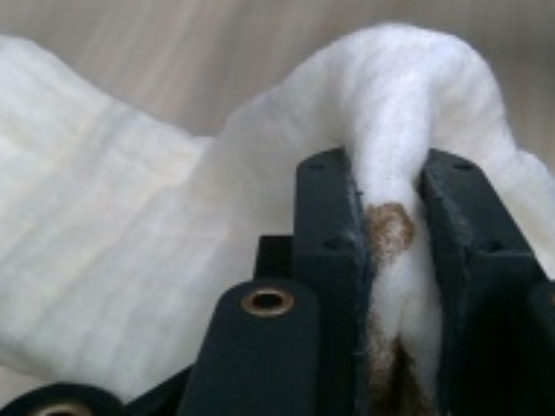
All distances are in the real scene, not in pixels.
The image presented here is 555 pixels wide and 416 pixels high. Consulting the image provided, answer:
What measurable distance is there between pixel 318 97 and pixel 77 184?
0.209 ft

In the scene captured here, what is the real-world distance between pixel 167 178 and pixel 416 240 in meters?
0.073

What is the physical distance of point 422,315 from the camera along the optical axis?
0.089 meters

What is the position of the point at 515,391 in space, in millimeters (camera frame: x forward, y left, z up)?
(78, -30, -23)

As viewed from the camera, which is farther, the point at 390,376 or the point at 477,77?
the point at 477,77

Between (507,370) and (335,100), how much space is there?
0.187 ft

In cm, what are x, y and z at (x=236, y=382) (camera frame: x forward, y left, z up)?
(6.0, 0.4, -1.6)

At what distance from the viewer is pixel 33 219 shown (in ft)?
0.464

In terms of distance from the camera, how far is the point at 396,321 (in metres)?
0.090

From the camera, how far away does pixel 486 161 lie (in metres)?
0.109

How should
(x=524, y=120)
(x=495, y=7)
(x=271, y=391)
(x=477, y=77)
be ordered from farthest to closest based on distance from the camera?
1. (x=495, y=7)
2. (x=524, y=120)
3. (x=477, y=77)
4. (x=271, y=391)

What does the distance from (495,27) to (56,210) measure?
285 millimetres

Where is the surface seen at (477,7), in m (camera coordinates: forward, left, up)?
(0.352, -0.117, 0.117)

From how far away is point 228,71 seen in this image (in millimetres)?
329

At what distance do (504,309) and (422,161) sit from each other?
0.111ft

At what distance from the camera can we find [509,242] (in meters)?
0.076

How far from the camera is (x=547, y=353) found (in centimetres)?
6.4

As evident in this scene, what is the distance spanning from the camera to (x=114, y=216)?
0.141 meters

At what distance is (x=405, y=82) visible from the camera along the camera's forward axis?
110 mm

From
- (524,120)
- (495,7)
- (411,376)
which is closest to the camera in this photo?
(411,376)

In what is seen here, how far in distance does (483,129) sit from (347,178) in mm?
31
